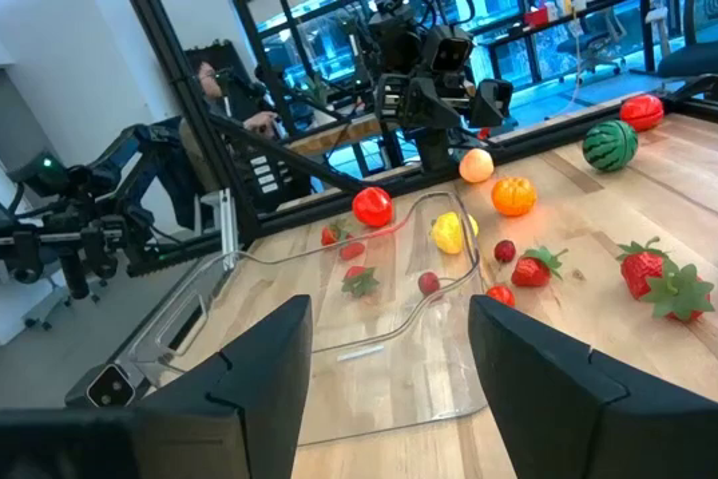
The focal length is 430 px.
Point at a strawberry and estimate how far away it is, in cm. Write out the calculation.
Pixel: (539, 262)
Opposite edges: (516, 266), (560, 266)
Size in pixels = 560 − 516 = 44 px
Physical size ≈ 4.2 cm
Distance = focal length × physical size ÷ size in pixels = 430 × 4.2 ÷ 44 = 41.0 cm
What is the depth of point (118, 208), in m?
0.759
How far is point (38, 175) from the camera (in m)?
0.690
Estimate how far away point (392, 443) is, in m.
0.292
